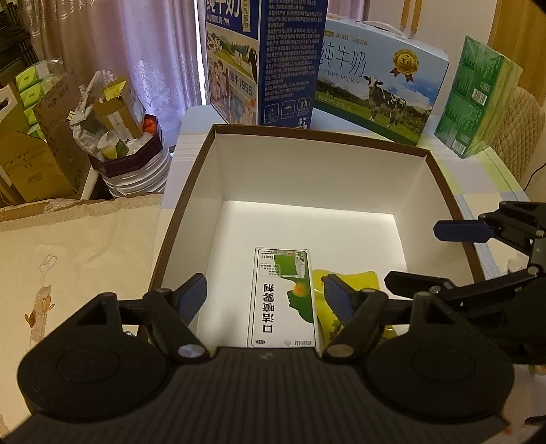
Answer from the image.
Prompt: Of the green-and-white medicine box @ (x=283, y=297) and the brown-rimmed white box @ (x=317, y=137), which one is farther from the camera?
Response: The brown-rimmed white box.

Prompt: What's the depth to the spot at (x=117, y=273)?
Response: 53.2 cm.

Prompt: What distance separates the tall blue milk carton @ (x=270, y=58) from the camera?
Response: 25.1 cm.

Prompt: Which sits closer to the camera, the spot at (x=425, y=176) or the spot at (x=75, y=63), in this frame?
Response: The spot at (x=425, y=176).

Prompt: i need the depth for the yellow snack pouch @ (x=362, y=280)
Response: 25.4 cm.

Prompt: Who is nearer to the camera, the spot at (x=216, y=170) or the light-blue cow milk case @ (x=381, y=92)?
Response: The spot at (x=216, y=170).

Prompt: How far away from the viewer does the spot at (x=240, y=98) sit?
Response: 34.3 cm.

